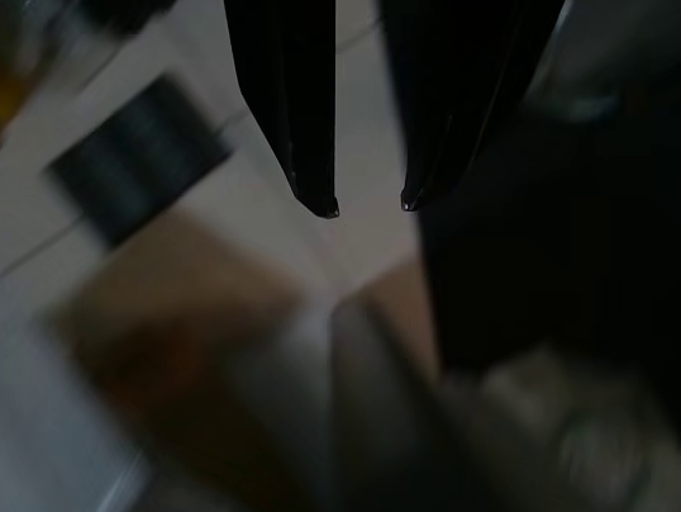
(1) Guess how far the spot at pixel (279, 71) is from the lens. Answer in centimeters.
Solution: 7.3 cm, roughly.
(2) Can you tell me which is farther away, the spot at pixel (196, 93) or the spot at pixel (253, 360)?
Solution: The spot at pixel (253, 360), it's more distant.
(3) Give me the depth of the spot at pixel (519, 25). Answer in centimeters.
Solution: 6.7 cm from the camera.
(4) What's the range from the camera to the spot at pixel (106, 295)? Answer in centimeters.
Solution: 76.9 cm, roughly.
(5) From this vantage point, how far off is the spot at pixel (136, 300)? Answer in centimeters.
Solution: It's roughly 77.4 cm from the lens.
(6) Give the depth of the spot at pixel (423, 281) relative to the camera. Answer in centimeters.
Solution: I'd say 74.0 cm.
